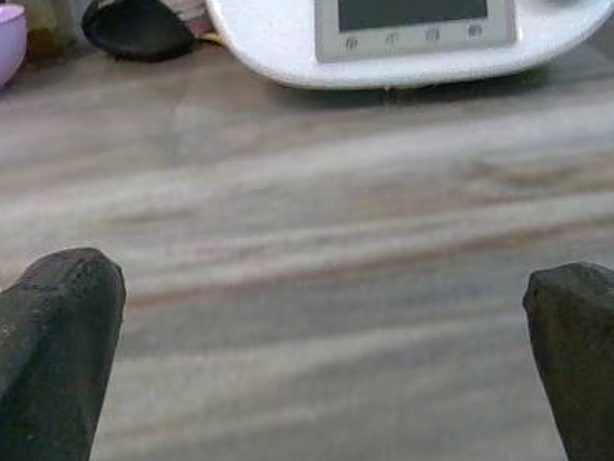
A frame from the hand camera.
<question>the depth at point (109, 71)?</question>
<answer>About 56 centimetres</answer>
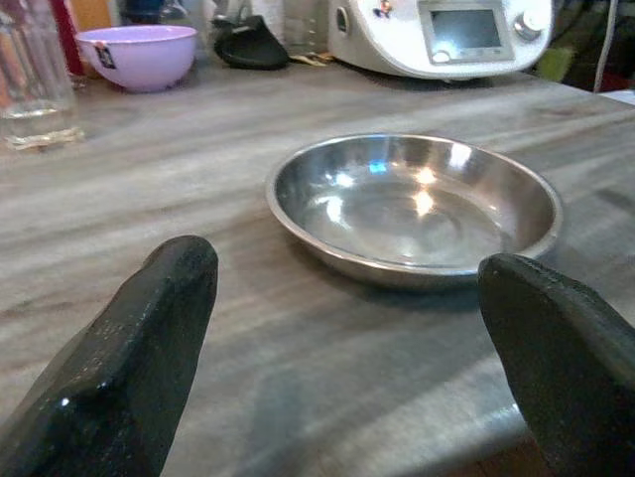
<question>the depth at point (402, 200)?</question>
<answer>About 25 centimetres</answer>
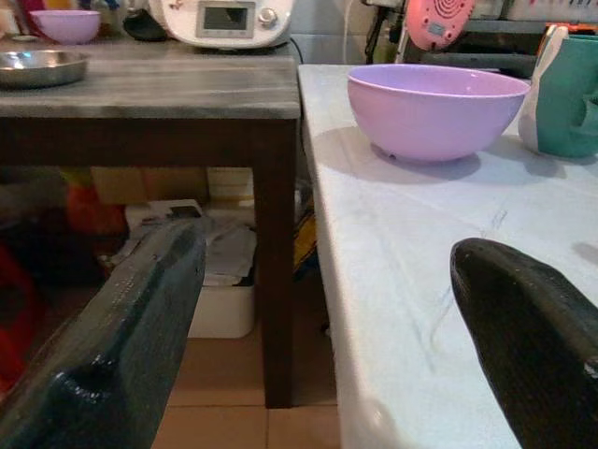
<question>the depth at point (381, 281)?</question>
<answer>About 19 centimetres</answer>
